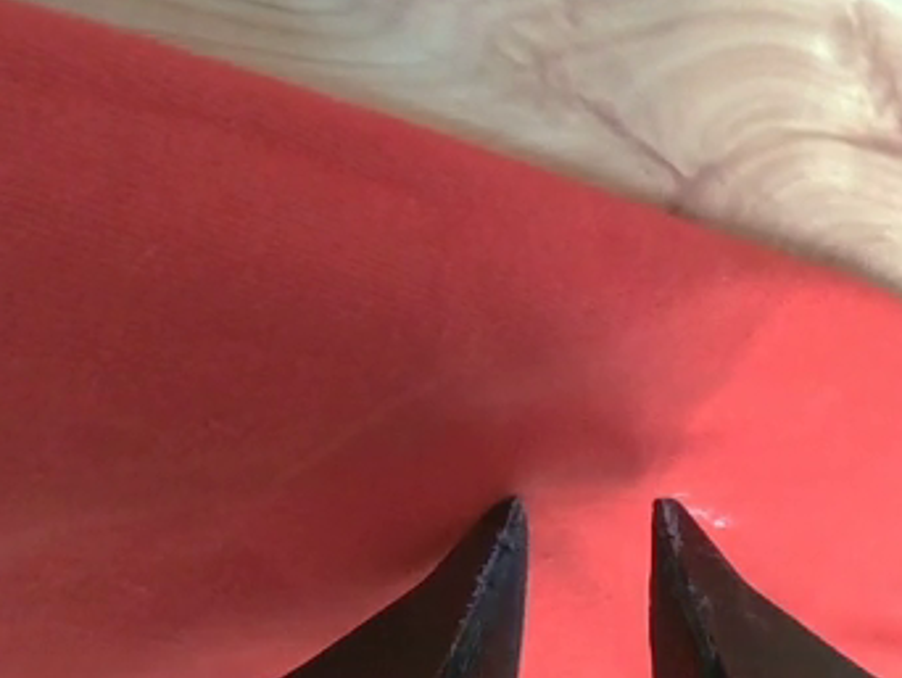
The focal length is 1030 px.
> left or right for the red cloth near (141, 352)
From what I can see, left.
